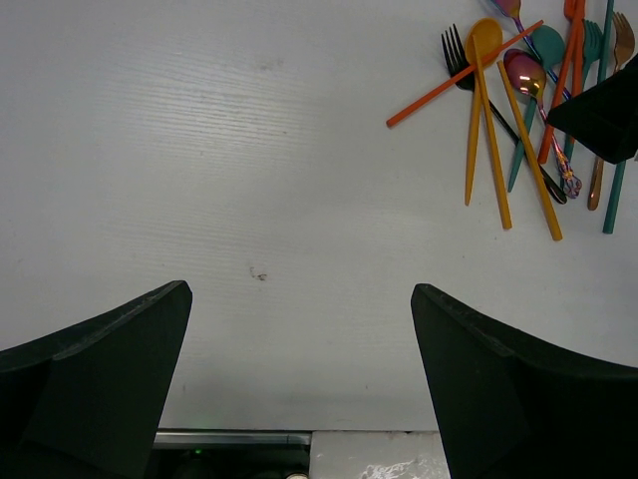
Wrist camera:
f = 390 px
Right or left: which direction should I push the black fork at (x=457, y=62) to close its gap with the photo's centre line?
=> Left.
Is it true that the black fork at (x=457, y=62) is anywhere but the left half of the image?
=> Yes.
After a pan to centre the orange stick at (x=424, y=100) that stops halfway, on which side of centre does the orange stick at (x=424, y=100) remain, left or right?
=> Right.
